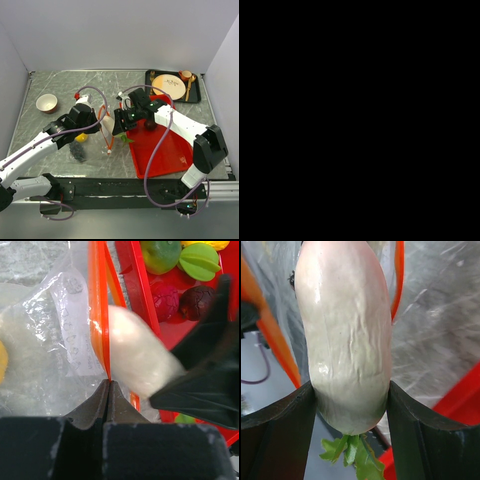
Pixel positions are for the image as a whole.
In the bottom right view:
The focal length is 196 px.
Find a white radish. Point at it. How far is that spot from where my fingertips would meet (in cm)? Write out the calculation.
Where the fingertips would meet: pixel (351, 383), depth ≈ 14.9 cm
White radish: pixel (344, 330), depth ≈ 9.8 cm
Ahead = object depth - fingertip depth = 9.8 - 14.9 = -5.1 cm
Right of the fingertips ≈ -0.2 cm
Down from the fingertips ≈ -3.3 cm
Distance = √(ahead² + right² + down²) = √((-5.1)² + (-0.2)² + (-3.3)²) = 6.1 cm
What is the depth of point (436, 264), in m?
0.21
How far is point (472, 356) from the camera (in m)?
0.22
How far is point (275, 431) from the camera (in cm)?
7.4
